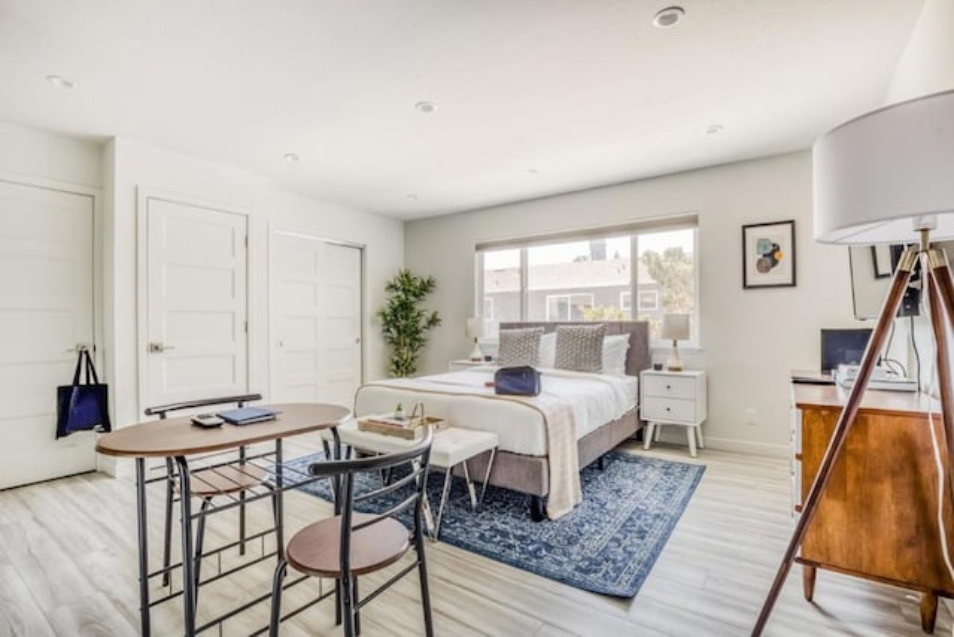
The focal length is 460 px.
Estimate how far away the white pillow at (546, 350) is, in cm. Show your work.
Edge pixels: (548, 332), (545, 368)
True size ≈ 35.4 cm
Size in the image = sqrt((548 - 545)^2 + (368 - 332)^2) = 36 px
Depth = focal length * true size / size in the image = 460 * 35.4 / 36 = 452.3 cm
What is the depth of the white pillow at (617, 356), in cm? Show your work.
Edge pixels: (616, 334), (615, 375)
True size ≈ 36.9 cm
Size in the image = sqrt((616 - 615)^2 + (375 - 334)^2) = 41 px
Depth = focal length * true size / size in the image = 460 * 36.9 / 41 = 414.0 cm
